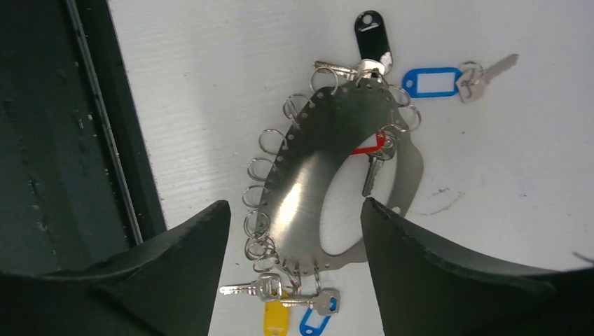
**If objects in the photo were listed from top to bottom, which of the silver key at x=265, y=287 or the blue-tagged key at x=427, y=82 would come later?**
the silver key

**Which side edge of the image is the silver key at x=265, y=287 not nearer to than the blue-tagged key at x=427, y=82, right or left?**
right

**Measured horizontally, which is nearer the right border of the photo: the silver key at x=265, y=287 or the blue-tagged key at x=427, y=82?**
the blue-tagged key

**If you slide a card upward over the picture from the bottom, which of the silver key at x=265, y=287 or the blue-tagged key at x=427, y=82 disappears sooner?**
the silver key

